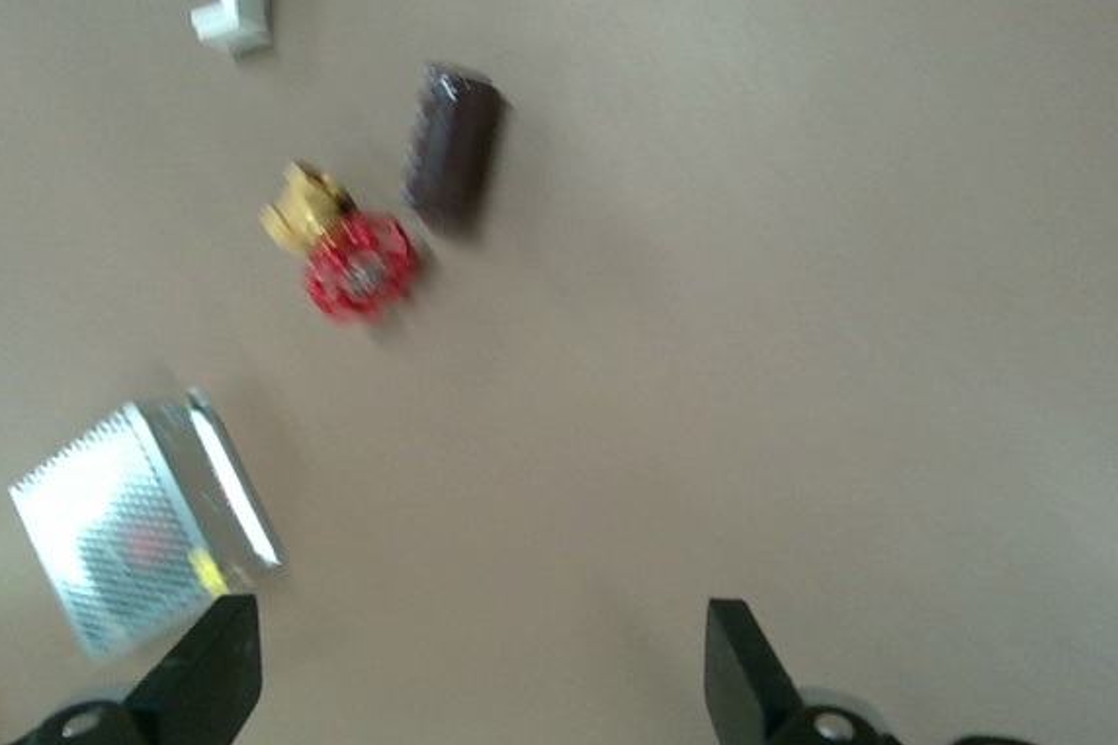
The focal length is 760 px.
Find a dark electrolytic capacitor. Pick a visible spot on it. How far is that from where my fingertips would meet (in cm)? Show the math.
Where the fingertips would meet: at (482, 639), depth ~ 16.4 cm
Dark electrolytic capacitor: at (460, 104), depth ~ 31.5 cm
Forward = object depth - fingertip depth = 31.5 - 16.4 = 15.1 cm
Right of the fingertips ~ -1.9 cm
Down from the fingertips ~ -16.6 cm
Total distance = sqrt(forward**2 + right**2 + down**2) = sqrt(15.1**2 + (-1.9)**2 + (-16.6)**2) = 22.5 cm
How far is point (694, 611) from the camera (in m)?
0.322
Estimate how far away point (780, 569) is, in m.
0.309
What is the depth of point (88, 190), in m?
0.422
